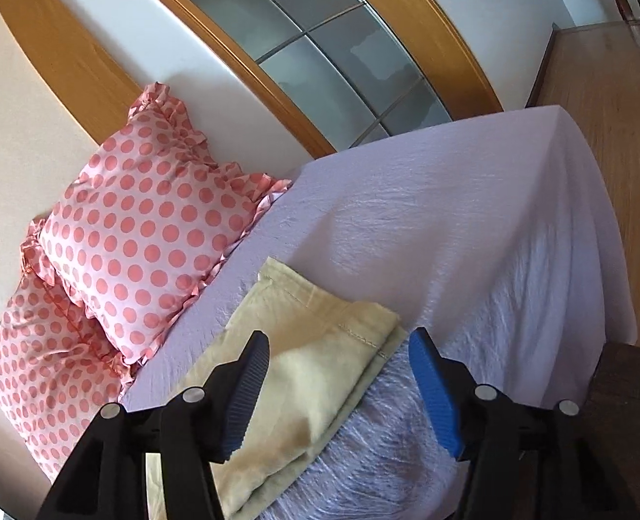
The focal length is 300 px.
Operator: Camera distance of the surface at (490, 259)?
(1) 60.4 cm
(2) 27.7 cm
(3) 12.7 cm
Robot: 3
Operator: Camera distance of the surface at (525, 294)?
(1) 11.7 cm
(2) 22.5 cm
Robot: 1
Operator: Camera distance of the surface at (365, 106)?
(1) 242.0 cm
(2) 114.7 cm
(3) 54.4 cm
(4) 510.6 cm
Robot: 2
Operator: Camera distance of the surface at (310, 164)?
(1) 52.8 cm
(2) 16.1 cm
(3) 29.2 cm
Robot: 1
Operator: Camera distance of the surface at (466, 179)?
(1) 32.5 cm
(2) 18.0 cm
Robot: 2
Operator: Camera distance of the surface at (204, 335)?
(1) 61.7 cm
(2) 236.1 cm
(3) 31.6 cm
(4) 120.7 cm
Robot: 3
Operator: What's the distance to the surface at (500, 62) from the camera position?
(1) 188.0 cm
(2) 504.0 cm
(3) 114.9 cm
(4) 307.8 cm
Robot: 3
